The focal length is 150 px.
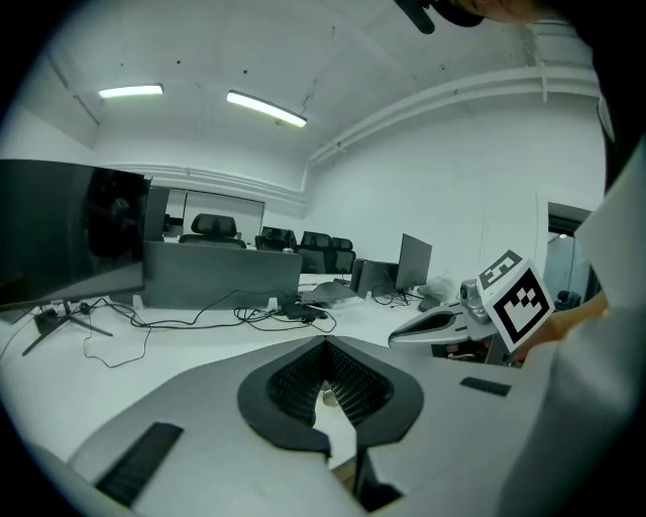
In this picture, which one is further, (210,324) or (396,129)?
(396,129)

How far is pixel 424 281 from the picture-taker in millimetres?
1216

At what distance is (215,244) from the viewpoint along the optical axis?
3.343 ft

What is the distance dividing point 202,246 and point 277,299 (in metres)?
0.36

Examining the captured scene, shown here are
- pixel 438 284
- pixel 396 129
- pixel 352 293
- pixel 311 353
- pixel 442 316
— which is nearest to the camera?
pixel 311 353

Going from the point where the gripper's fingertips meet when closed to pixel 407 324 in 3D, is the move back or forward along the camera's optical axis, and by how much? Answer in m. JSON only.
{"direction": "forward", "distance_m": 0.086}

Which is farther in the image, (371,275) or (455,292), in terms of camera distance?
(455,292)

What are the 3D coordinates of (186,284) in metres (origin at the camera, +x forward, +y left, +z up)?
(0.440, 0.487, -0.091)

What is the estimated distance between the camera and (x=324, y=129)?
8.048 feet

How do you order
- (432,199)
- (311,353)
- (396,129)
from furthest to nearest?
(396,129)
(432,199)
(311,353)

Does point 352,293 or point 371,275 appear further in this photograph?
point 371,275

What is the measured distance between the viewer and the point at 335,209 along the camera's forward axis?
2.82 m

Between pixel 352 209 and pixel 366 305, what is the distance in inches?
77.11

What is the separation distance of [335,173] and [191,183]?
300.7 centimetres

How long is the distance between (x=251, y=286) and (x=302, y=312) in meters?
0.23

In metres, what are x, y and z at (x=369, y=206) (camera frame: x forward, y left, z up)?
(2.163, -0.732, 0.793)

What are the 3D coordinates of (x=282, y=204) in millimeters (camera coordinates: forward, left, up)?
(3542, 958, 1339)

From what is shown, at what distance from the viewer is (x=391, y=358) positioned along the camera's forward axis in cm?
7.2

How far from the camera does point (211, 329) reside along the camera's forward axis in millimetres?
404

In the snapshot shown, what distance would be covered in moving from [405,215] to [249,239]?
3219mm

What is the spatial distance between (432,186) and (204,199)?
161.36 inches

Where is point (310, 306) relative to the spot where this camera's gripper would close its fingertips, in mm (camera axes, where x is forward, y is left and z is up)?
(566, 58, -164)

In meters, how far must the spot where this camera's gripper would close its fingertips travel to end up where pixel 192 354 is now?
0.43

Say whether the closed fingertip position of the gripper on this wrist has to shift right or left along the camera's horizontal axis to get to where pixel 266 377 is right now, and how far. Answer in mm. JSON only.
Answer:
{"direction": "left", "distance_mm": 33}

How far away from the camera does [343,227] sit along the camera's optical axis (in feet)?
8.56

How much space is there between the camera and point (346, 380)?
0.08m

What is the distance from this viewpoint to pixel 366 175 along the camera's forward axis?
87.27 inches
